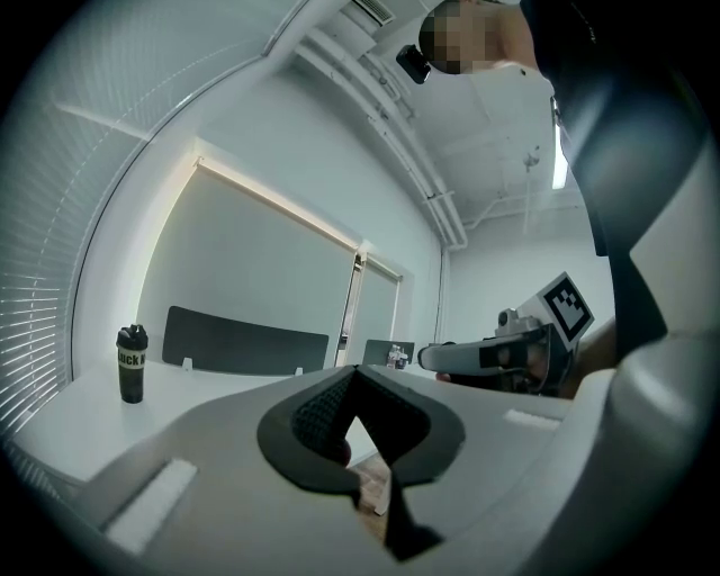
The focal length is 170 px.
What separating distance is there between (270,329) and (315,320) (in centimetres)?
42.7

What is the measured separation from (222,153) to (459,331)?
3.546 m

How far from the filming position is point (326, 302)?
4.031 ft

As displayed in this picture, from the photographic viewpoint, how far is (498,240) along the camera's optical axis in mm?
2686

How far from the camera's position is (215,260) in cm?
71.1

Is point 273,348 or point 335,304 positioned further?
point 335,304

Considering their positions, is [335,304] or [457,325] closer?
[335,304]

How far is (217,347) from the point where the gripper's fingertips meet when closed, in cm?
77.8

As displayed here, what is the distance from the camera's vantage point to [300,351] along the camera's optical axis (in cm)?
84.5

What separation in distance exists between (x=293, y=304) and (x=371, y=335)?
91.1 cm

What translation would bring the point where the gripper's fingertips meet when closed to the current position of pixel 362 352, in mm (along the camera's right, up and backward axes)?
(32, -578, -1437)

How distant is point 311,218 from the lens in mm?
1143

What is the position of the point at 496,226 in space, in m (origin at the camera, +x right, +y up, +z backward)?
(2.789, 1.208, -2.776)

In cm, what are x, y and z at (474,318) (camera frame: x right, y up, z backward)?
(200.3, -56.8, -259.0)

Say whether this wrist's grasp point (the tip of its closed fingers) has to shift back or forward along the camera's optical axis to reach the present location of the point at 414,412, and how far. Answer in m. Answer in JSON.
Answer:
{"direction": "back", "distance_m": 0.053}

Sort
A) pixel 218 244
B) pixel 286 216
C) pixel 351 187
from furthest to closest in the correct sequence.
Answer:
pixel 351 187 → pixel 286 216 → pixel 218 244

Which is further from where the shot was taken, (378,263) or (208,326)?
(378,263)

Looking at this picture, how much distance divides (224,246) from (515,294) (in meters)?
3.698

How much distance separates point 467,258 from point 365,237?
8.681ft

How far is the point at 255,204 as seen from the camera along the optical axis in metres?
0.862

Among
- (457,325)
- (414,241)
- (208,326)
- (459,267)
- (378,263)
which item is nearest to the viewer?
(208,326)

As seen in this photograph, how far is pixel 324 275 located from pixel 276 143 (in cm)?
93.5

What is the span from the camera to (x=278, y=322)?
95.6 cm

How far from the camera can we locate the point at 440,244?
3.036 m

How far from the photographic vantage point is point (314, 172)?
1.010m

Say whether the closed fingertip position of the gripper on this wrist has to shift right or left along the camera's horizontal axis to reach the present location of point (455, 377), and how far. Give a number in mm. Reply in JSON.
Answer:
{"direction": "right", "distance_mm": 91}

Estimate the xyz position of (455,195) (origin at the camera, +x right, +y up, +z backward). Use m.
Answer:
(1.869, 1.770, -2.805)
